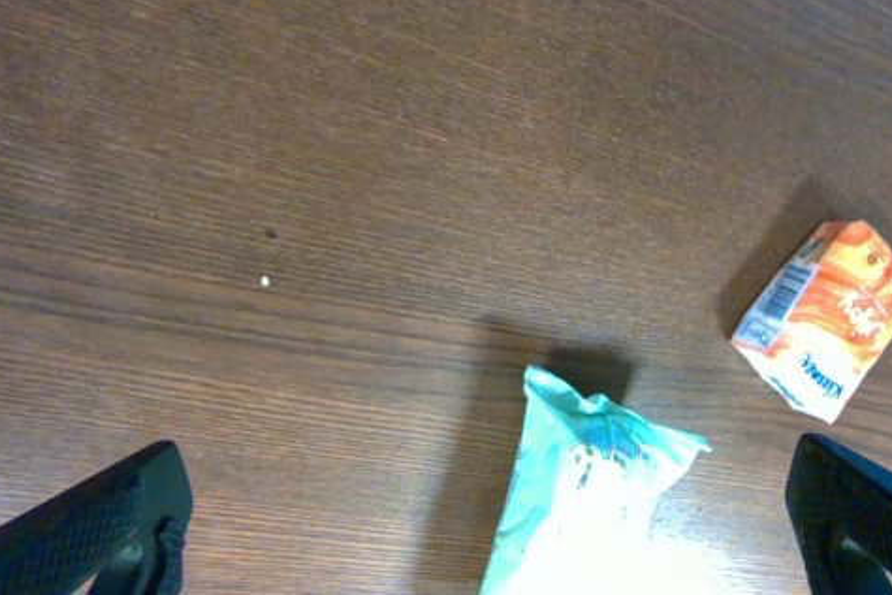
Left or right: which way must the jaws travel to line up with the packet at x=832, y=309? Right.
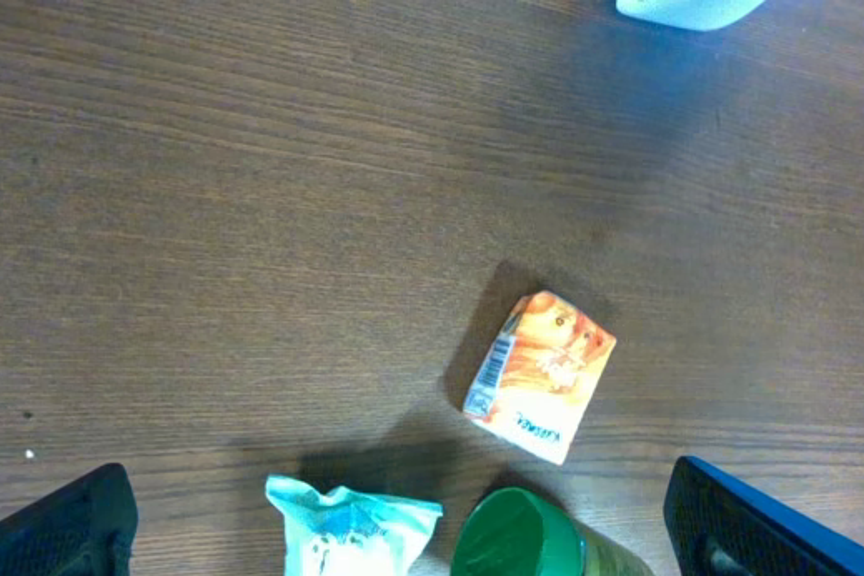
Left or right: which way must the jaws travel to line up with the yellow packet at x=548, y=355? Right.
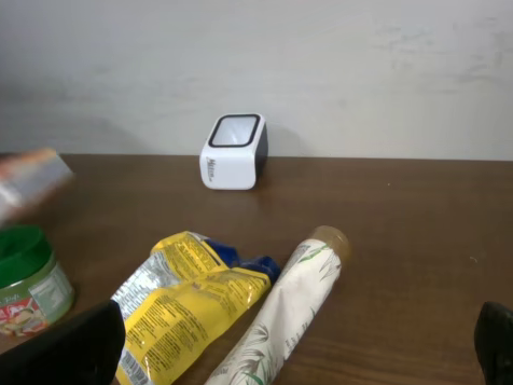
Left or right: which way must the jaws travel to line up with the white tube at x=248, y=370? Left.
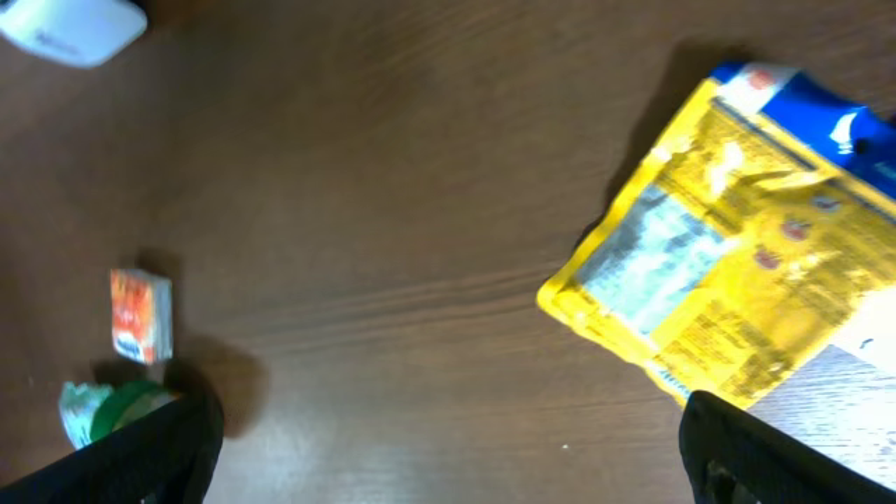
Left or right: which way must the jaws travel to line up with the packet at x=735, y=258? Right.
